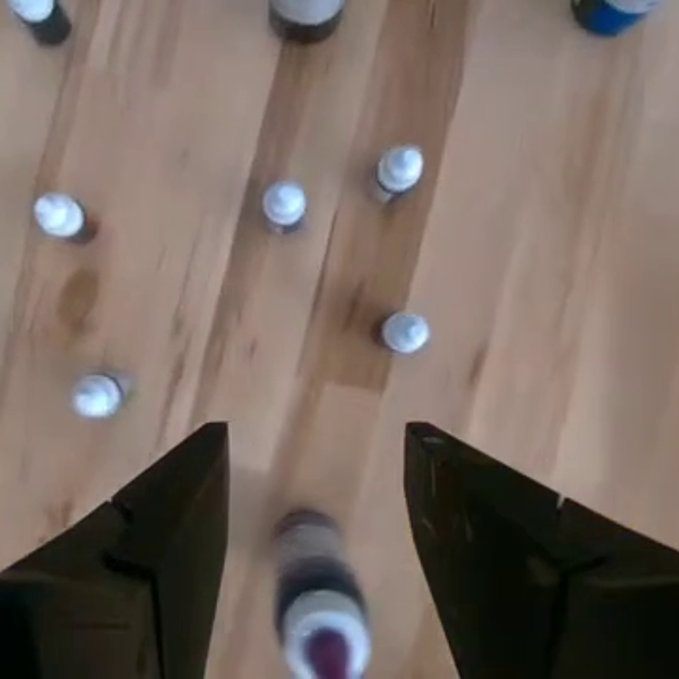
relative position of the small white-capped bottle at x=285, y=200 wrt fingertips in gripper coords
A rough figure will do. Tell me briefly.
Shift 0 cm to the left, 2 cm up and 16 cm forward.
